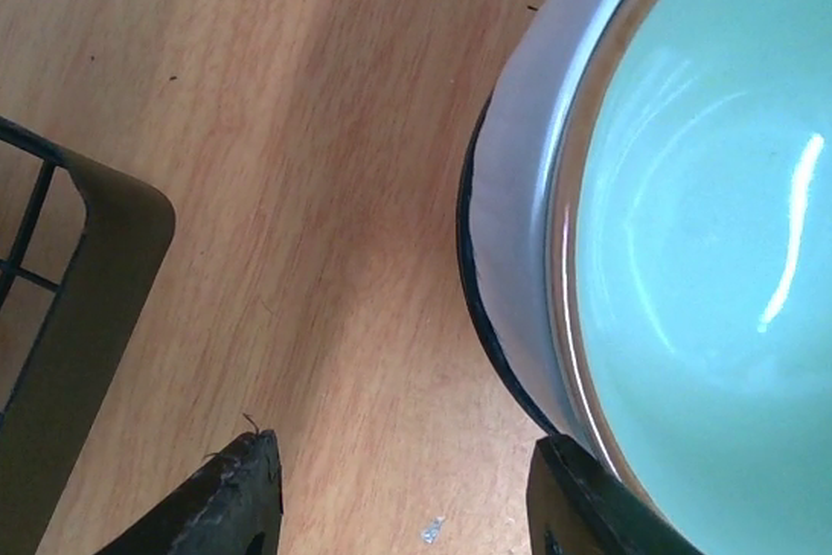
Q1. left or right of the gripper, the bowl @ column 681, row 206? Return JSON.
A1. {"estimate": "right"}

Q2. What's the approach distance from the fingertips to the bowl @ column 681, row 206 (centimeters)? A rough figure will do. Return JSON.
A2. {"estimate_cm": 5}

